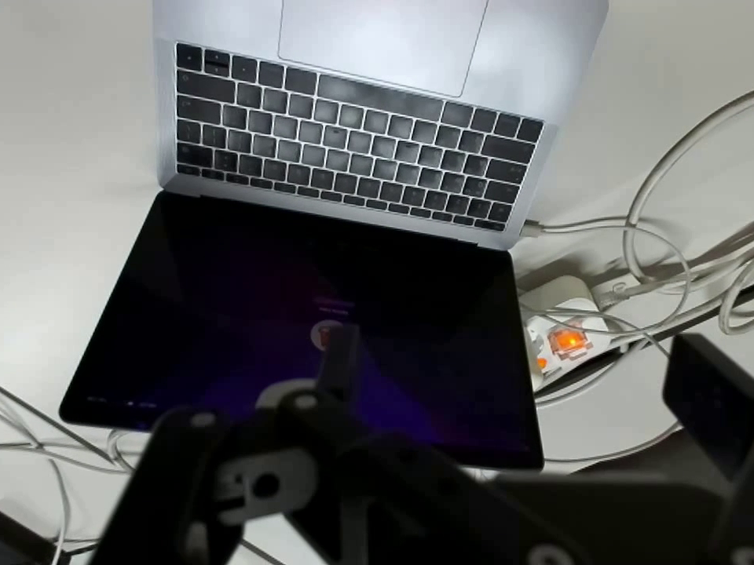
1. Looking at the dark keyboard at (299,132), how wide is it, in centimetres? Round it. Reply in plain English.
The real-world width of the dark keyboard at (299,132) is close to 10 cm.
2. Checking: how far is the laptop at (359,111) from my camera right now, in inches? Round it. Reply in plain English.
From the lens, the laptop at (359,111) is about 17 in away.
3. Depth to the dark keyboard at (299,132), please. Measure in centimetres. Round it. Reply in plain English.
The distance from the camera to the dark keyboard at (299,132) is 44 cm.
